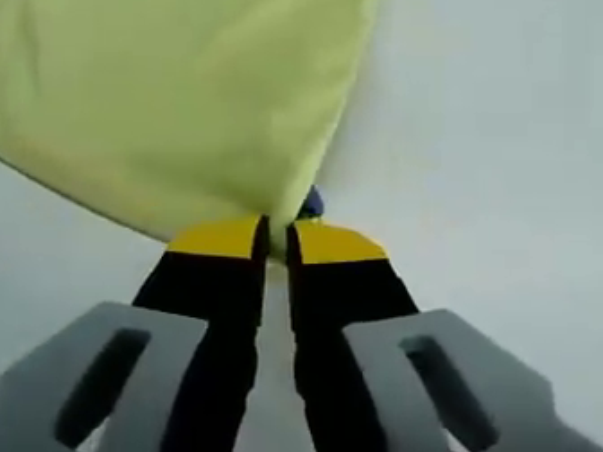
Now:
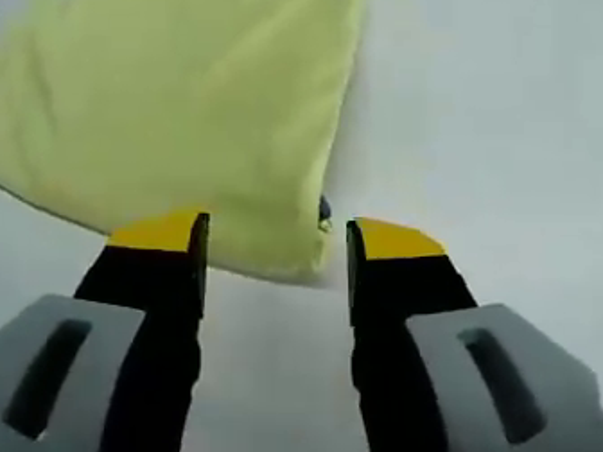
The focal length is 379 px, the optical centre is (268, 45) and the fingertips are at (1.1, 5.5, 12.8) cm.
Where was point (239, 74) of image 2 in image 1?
[243, 49]
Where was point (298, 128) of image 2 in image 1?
[300, 111]
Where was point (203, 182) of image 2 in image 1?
[192, 157]
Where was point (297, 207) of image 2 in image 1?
[287, 194]
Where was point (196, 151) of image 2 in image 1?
[183, 123]
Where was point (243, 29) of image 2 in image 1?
[252, 2]
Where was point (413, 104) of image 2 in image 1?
[419, 101]
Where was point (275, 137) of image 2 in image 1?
[274, 118]
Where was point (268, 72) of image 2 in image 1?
[269, 49]
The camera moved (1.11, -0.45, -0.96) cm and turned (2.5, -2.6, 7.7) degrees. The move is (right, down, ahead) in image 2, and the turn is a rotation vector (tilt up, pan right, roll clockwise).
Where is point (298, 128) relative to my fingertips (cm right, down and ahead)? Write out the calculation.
Same point in image 1: (300, 111)
Lens distortion: small
Without the rotation = (300, 111) rotated by (-2.5, 2.6, -7.7) degrees = (328, 122)
Parallax in x = 328 - 298 = 30 px
Pixels from centre = 328 - 268 = 60 px
Depth = (focal length * move right - pixels from centre * move ahead) / parallax = (379 * 1.11 - 60 * (-0.96)) / 30 = (420.69 - (-57.6)) / 30 = 478.29 / 30 = 15.9 cm
Right of the camera = (x - centre x) * depth / focal length = (298 - 268) * 15.9 / 379 = 1.3 cm
Down from the camera = (y - centre y) * depth / focal length = (128 - 45) * 15.9 / 379 = 3.5 cm
Offset = (right, down, depth) - fingertips = (1.3, 3.5, 15.9) - (1.1, 5.5, 12.8) = (0.2, -2.0, 3.1) cm
If I closed now, would that point be between the fingertips? no
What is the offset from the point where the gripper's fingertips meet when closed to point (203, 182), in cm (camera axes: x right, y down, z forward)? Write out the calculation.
Same point in image 1: (192, 157)
Lens distortion: small
Without the rotation = (192, 157) rotated by (-2.5, 2.6, -7.7) degrees = (226, 182)
Parallax in x = 226 - 203 = 23 px
Pixels from centre = 226 - 268 = -42 px
Depth = (focal length * move right - pixels from centre * move ahead) / parallax = (379 * 1.11 - (-42) * (-0.96)) / 23 = (420.69 - 40.32) / 23 = 380.37 / 23 = 16.5 cm
Right of the camera: about -3.0 cm
Down from the camera: about 6.3 cm
Offset = (right, down, depth) - fingertips = (-3.0, 6.3, 16.5) - (1.1, 5.5, 12.8) = (-4.1, 0.8, 3.7) cm
If I closed now, would that point be between the fingertips? no
